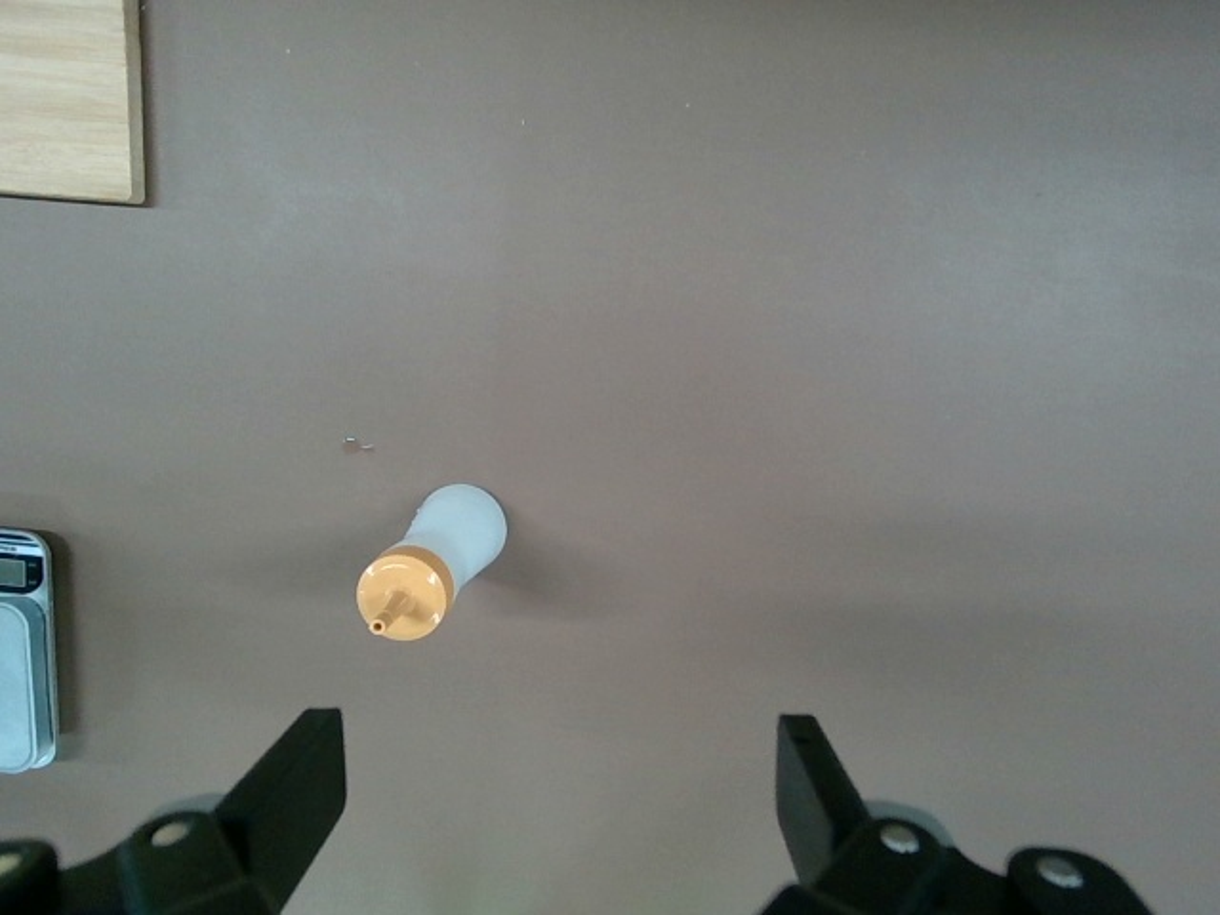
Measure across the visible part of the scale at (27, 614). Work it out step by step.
Physical span: about 19.3 cm
Edge pixels: (28, 532), (28, 769)
Apparent span = 769 - 532 = 237 px
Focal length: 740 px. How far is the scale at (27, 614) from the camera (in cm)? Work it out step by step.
Depth = focal length * physical span / apparent span = 740 * 19.3 / 237 = 60.3 cm
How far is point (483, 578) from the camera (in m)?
0.59
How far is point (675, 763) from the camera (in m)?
0.62
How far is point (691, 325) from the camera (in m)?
0.55
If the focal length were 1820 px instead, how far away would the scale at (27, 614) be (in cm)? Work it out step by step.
Depth = focal length * physical span / apparent span = 1820 * 19.3 / 237 = 148.2 cm
